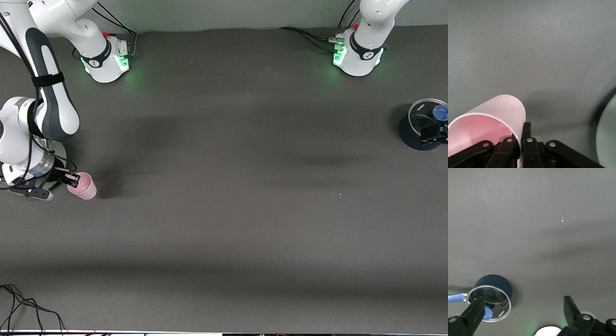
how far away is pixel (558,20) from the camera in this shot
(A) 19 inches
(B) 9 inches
(B) 9 inches
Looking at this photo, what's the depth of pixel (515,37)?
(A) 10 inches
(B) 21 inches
(A) 10 inches
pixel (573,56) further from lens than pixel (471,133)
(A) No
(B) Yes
(B) Yes
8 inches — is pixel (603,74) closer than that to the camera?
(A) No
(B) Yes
(A) No
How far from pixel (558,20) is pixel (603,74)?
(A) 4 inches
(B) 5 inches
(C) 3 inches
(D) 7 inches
(B) 5 inches
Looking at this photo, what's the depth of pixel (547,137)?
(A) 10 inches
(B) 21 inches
(A) 10 inches
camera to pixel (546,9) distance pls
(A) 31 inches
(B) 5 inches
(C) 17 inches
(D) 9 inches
(D) 9 inches
